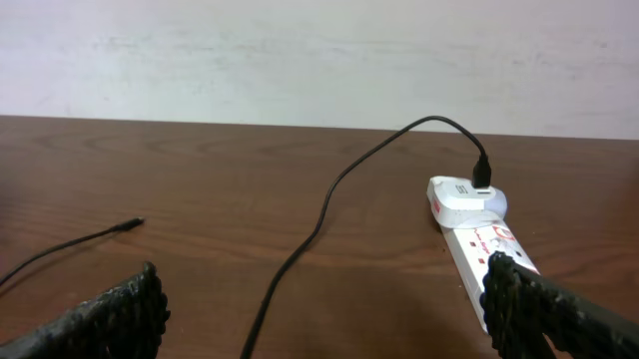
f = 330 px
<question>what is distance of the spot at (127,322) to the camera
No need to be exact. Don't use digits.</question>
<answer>Eight centimetres.</answer>
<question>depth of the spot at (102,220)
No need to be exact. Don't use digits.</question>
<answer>Thirty-eight centimetres.</answer>
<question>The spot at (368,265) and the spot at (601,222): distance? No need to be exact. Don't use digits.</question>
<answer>Thirty centimetres.</answer>
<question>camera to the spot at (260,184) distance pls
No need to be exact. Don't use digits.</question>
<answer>Forty-five centimetres.</answer>
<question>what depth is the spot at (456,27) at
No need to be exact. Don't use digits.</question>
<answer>Fifty-two centimetres.</answer>
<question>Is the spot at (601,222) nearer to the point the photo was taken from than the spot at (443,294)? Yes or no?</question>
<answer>No.</answer>
